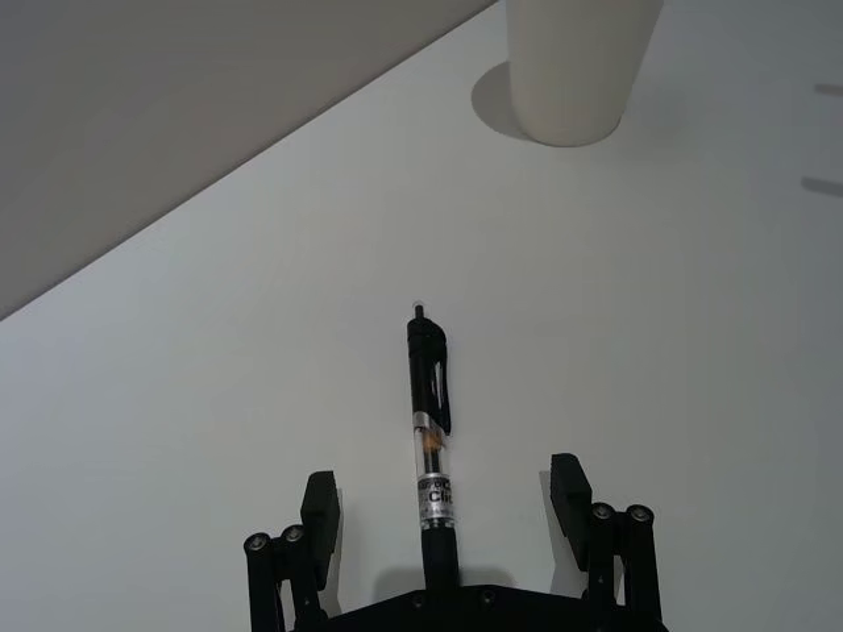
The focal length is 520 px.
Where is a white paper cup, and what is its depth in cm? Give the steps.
Location: (577, 52)
Endpoints: (510, 73), (636, 73)
Size in the image = 636 - 510 = 126 px
True size ≈ 6.2 cm
Depth = focal length × true size / size in the image = 520 × 6.2 / 126 = 25.6 cm
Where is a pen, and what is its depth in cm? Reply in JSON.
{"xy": [426, 336], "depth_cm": 20.1}
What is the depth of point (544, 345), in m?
0.21
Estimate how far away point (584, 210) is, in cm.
25.3
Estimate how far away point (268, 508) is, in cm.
17.7
